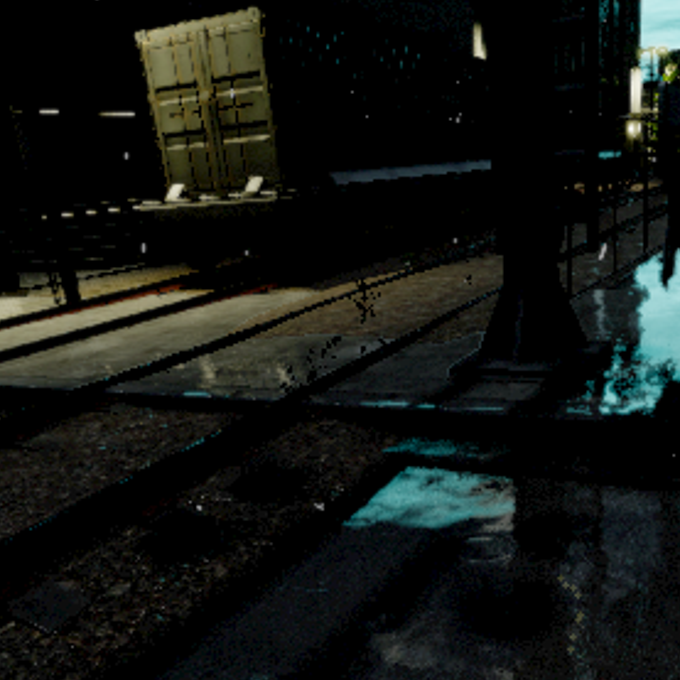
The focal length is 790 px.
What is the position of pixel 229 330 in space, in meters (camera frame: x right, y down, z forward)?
(-1.29, -0.05, 9.74)

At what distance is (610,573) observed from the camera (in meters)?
3.51

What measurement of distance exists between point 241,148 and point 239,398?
8165 millimetres

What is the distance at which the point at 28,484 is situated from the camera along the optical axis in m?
5.41

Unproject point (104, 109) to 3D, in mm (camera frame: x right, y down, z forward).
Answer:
(-8357, -8068, 31209)

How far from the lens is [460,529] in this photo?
4.19 m

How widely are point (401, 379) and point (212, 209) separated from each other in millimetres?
8287

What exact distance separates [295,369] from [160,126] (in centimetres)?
864

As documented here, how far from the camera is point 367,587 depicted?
3.68m

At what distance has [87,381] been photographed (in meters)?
7.60

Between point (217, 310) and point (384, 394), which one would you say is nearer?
point (384, 394)

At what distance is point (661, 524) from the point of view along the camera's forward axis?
3.94 meters

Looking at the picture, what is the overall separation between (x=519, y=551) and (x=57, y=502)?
2920 millimetres

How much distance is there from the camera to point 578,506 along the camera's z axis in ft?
14.0

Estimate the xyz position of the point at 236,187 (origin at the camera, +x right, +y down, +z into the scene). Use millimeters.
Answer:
(-1663, -2450, 14031)

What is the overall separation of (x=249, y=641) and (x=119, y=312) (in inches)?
371

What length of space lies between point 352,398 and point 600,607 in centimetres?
303

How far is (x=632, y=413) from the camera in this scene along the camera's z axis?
489 cm

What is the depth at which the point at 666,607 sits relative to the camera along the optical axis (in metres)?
3.16
